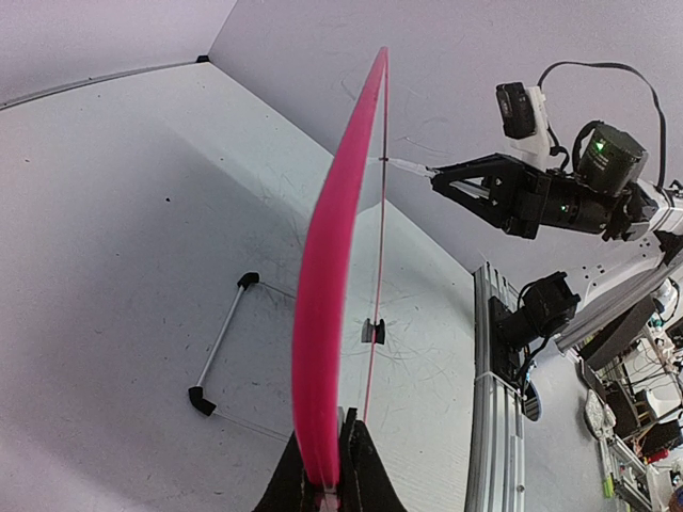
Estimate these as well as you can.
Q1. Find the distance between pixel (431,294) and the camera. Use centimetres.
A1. Approx. 56.6 centimetres

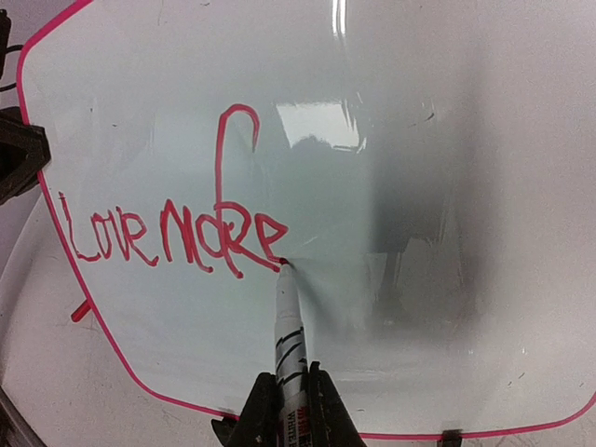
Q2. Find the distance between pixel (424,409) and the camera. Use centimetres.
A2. Approx. 15.4 centimetres

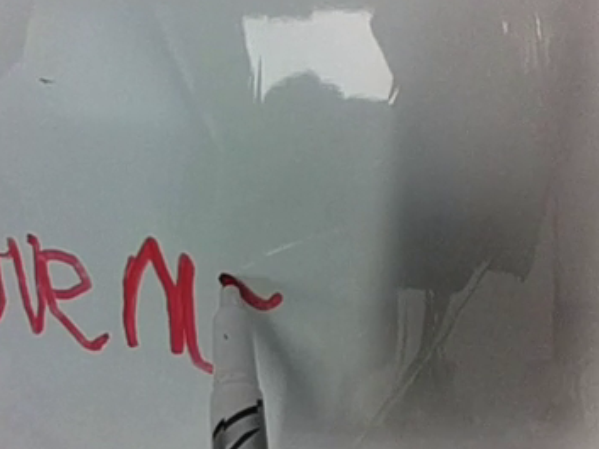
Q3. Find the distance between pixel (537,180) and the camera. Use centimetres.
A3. Approx. 11.0 centimetres

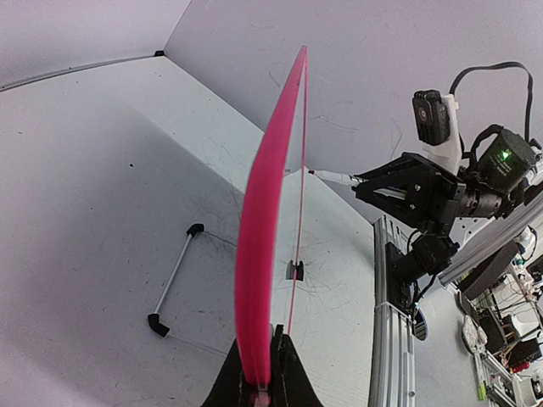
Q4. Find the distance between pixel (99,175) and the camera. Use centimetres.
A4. Approx. 32.9 centimetres

